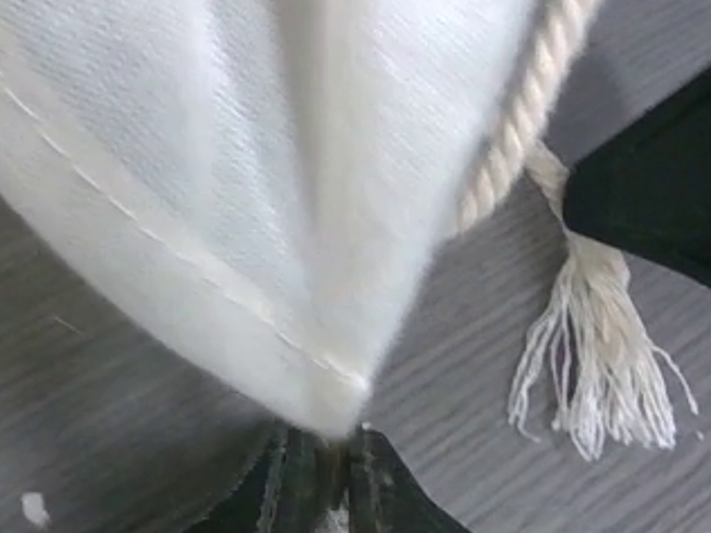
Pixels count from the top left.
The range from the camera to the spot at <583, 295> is 17.9 cm.
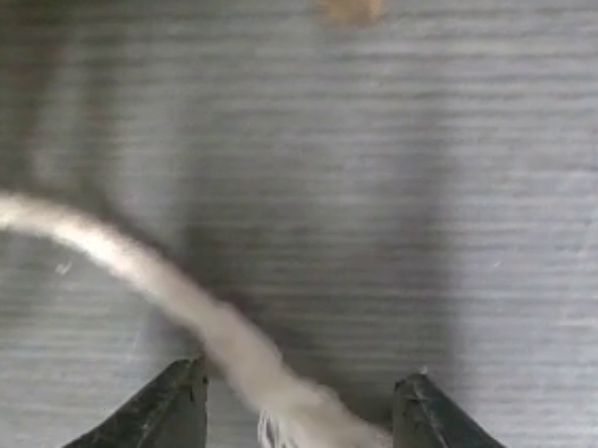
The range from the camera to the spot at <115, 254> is 15.2 cm.
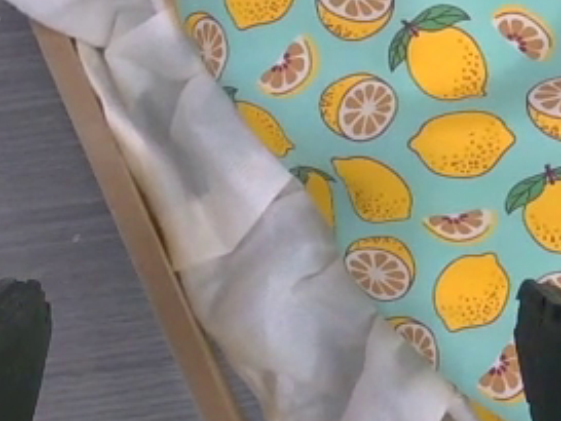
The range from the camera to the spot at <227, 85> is 22.5 cm.
